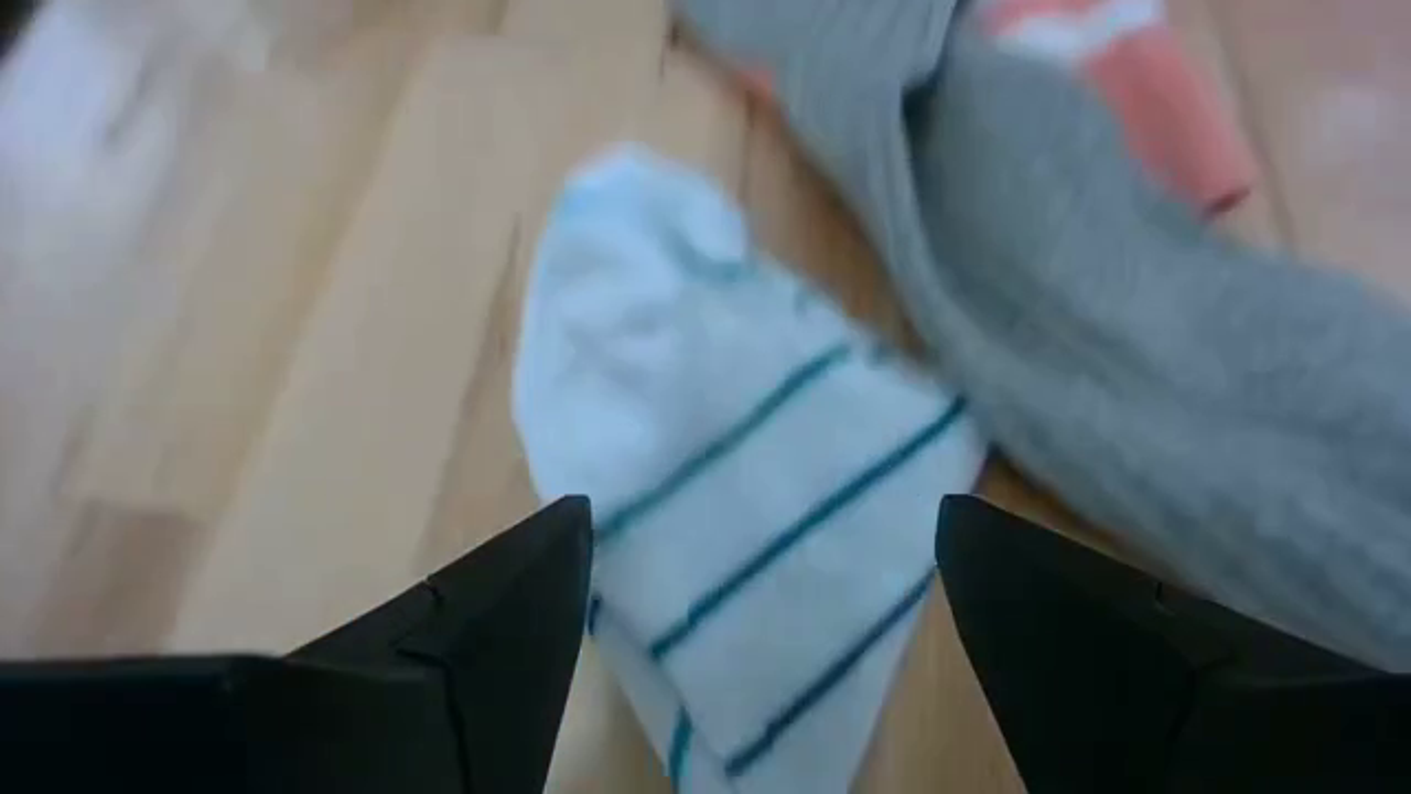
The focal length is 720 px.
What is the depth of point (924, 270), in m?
0.133
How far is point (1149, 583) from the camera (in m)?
0.075
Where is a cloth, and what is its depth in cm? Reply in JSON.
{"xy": [766, 453], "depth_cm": 13.0}
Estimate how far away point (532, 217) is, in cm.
17.1
